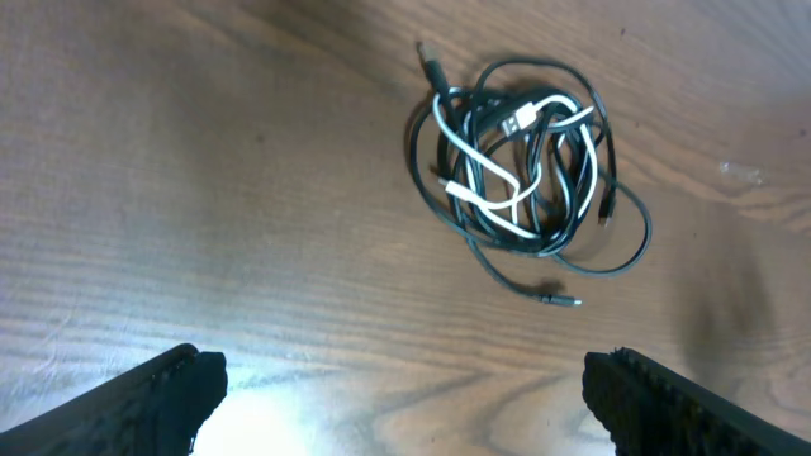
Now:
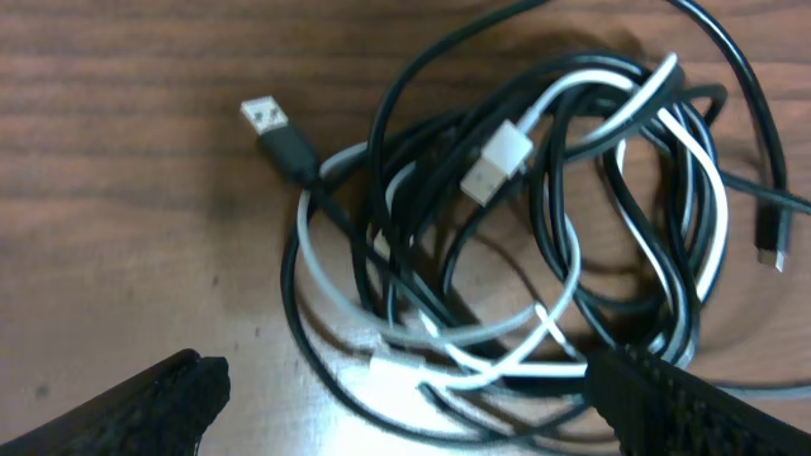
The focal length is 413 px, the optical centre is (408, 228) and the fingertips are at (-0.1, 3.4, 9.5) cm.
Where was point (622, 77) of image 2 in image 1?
[574, 106]
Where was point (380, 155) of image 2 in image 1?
[474, 94]
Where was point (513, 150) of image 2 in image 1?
[528, 117]
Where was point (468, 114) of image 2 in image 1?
[510, 95]
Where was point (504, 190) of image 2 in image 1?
[517, 134]
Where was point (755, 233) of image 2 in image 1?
[599, 209]
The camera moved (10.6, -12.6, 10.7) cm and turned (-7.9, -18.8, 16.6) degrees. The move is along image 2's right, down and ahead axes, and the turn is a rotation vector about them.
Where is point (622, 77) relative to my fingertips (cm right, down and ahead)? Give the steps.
In image 1: (574, 106)
Lens distortion: small
Without the rotation = (574, 106) rotated by (7.9, 18.8, -16.6) degrees = (712, -72)
Shift in y = -72 - 77 = -149 px
Pixels from centre = -72 - 228 = -300 px
Depth = (focal length * move down - pixels from centre * move ahead) / shift = (413 * (-12.6) - (-300) * 10.7) / (-149) = (-5203.8 - (-3210)) / (-149) = -1993.8 / (-149) = 13.4 cm
Right of the camera = (x - centre x) * depth / focal length = (622 - 408) * 13.4 / 413 = 6.9 cm
Down from the camera = (y - centre y) * depth / focal length = (77 - 228) * 13.4 / 413 = -4.9 cm
Offset = (right, down, depth) - fingertips = (6.9, -4.9, 13.4) - (-0.1, 3.4, 9.5) = (7.0, -8.3, 3.9) cm
Between the fingers? no
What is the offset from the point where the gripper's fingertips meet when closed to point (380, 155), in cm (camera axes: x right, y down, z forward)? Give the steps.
In image 1: (474, 94)
Lens distortion: small
Without the rotation = (474, 94) rotated by (7.9, 18.8, -16.6) degrees = (574, -27)
Shift in x = 574 - 380 = 194 px
Pixels from centre = 574 - 408 = 166 px
Depth = (focal length * move right - pixels from centre * move ahead) / shift = (413 * 10.6 - 166 * 10.7) / 194 = (4377.8 - 1776.2) / 194 = 2601.6 / 194 = 13.4 cm
Right of the camera = (x - centre x) * depth / focal length = (380 - 408) * 13.4 / 413 = -0.9 cm
Down from the camera = (y - centre y) * depth / focal length = (155 - 228) * 13.4 / 413 = -2.4 cm
Offset = (right, down, depth) - fingertips = (-0.9, -2.4, 13.4) - (-0.1, 3.4, 9.5) = (-0.8, -5.8, 3.9) cm
Between the fingers? no
